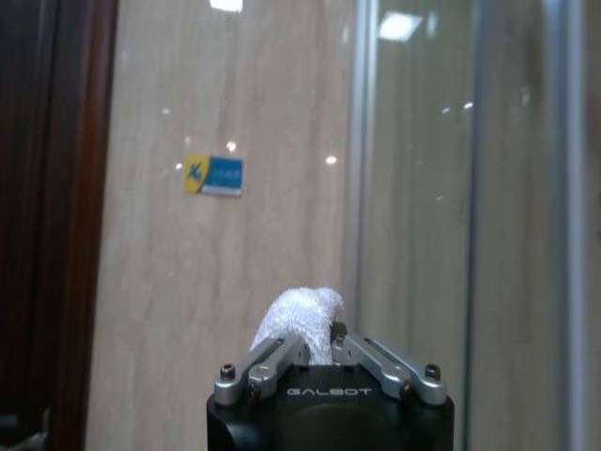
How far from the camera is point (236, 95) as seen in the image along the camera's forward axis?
2.203ft

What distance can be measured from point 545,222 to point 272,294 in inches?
19.63

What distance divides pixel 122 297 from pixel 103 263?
0.064m

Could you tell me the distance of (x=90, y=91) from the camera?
2.036 ft

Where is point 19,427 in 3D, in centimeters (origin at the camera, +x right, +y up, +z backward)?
(-63.7, -33.5, -68.4)

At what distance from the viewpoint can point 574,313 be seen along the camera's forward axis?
23.0cm

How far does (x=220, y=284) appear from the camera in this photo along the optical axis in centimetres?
64.8

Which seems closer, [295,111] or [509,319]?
[509,319]

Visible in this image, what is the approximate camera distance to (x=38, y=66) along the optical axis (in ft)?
2.376

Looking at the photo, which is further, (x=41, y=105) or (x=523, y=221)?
(x=41, y=105)

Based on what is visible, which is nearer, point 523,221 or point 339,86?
point 523,221

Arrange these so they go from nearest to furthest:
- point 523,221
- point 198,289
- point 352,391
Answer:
point 352,391 → point 523,221 → point 198,289

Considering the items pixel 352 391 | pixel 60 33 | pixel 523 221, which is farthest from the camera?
pixel 60 33

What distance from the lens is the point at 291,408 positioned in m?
0.120

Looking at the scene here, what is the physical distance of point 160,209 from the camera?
0.642 meters

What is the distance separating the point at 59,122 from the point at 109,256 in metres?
0.303

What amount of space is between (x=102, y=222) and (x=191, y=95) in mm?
267

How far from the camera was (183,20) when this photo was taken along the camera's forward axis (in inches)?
26.18

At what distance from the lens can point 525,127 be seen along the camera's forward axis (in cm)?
27.3

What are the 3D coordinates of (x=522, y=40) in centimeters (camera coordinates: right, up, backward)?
(20.1, 12.9, -28.4)

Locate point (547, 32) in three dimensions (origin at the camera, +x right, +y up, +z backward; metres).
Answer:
(0.207, 0.125, -0.264)

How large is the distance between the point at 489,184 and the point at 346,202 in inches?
15.38

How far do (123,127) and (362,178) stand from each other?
508 mm
